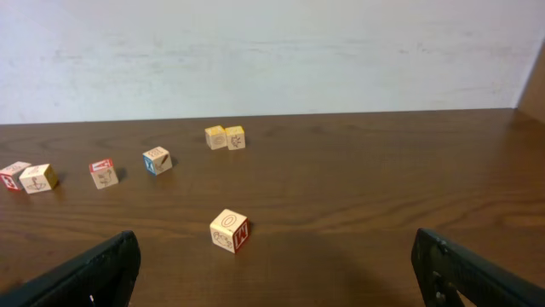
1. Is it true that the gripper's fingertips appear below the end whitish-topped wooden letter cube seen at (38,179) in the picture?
Yes.
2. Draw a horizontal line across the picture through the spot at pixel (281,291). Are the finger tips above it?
Yes.
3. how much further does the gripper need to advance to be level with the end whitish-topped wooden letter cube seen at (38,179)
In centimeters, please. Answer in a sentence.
Along the gripper's pointing direction, the end whitish-topped wooden letter cube seen at (38,179) lies ahead of the fingertips by 26.1cm.
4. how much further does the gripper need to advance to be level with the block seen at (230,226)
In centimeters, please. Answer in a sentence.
Along the gripper's pointing direction, the block seen at (230,226) lies ahead of the fingertips by 15.9cm.
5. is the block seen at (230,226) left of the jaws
yes
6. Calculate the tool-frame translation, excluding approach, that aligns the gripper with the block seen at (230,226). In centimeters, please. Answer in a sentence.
The sideways and vertical offset from the gripper's axis to the block seen at (230,226) is 4.3cm left and 12.0cm down.
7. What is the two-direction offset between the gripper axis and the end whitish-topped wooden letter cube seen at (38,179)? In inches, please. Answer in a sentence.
To line the gripper up with the end whitish-topped wooden letter cube seen at (38,179) in its own frame, it should move 12.9in left and 4.9in down.
